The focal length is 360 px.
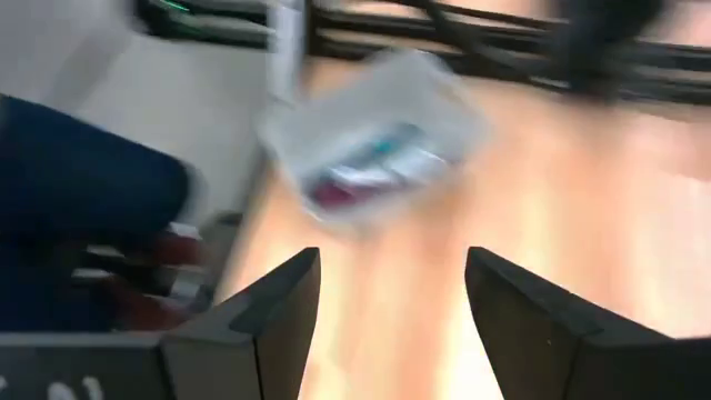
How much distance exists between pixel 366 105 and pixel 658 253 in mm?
330

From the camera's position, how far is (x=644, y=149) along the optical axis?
0.393 meters

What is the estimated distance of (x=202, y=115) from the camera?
56.48 inches

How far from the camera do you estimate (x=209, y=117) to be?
1426 millimetres

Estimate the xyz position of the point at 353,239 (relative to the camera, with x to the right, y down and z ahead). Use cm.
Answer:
(-0.8, 4.1, 38.8)

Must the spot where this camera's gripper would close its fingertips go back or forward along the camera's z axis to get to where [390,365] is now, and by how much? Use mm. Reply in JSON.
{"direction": "forward", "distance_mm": 225}

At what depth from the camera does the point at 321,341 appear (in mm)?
350

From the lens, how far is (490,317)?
0.088 meters

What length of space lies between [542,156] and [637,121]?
0.119m

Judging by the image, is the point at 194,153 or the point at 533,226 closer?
the point at 533,226

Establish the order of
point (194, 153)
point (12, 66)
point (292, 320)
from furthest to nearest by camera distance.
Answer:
point (12, 66), point (194, 153), point (292, 320)

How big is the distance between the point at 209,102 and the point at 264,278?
1.558 metres

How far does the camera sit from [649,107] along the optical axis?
0.413 meters

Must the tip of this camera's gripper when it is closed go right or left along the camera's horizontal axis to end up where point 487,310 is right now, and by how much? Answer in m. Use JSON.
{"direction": "right", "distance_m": 0.021}

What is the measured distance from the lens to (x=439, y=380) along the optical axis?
1.064 ft

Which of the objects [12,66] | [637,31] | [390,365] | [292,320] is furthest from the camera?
[12,66]

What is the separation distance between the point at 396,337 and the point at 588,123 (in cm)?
32.8

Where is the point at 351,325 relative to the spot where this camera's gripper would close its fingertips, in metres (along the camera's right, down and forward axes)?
(-0.020, 0.103, 0.244)

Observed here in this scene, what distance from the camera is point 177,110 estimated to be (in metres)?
1.460

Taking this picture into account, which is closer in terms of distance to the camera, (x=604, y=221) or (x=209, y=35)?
(x=604, y=221)

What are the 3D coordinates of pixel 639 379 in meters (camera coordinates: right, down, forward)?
(0.037, 0.024, 0.047)

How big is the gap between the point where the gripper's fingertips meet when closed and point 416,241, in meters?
0.276

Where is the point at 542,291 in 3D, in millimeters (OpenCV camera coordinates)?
(38, 19, 75)

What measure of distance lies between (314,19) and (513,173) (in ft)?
1.005

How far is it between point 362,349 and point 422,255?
11.1cm

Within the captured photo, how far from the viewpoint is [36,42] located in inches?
67.89

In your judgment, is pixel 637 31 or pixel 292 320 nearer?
pixel 292 320
